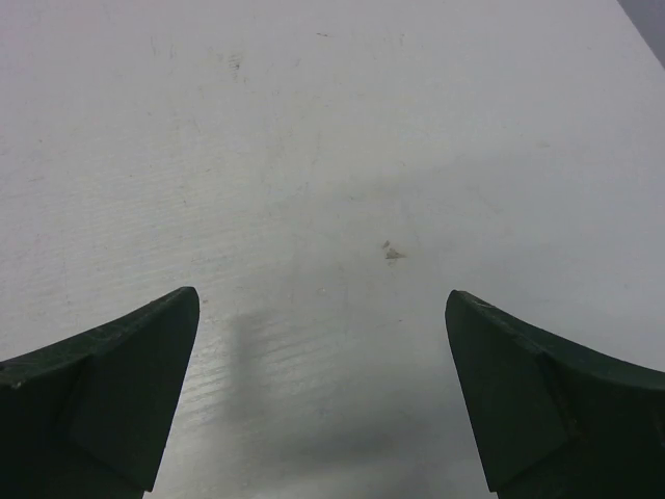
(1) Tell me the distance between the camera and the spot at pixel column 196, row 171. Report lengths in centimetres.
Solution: ~21.1 cm
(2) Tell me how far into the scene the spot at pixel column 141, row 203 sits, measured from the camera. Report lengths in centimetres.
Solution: ~20.6 cm
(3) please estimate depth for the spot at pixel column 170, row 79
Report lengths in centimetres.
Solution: ~23.2 cm
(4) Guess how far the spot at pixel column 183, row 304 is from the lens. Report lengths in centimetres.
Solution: ~13.4 cm
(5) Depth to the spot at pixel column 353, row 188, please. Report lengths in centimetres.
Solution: ~20.6 cm
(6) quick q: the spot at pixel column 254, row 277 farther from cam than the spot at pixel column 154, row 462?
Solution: yep
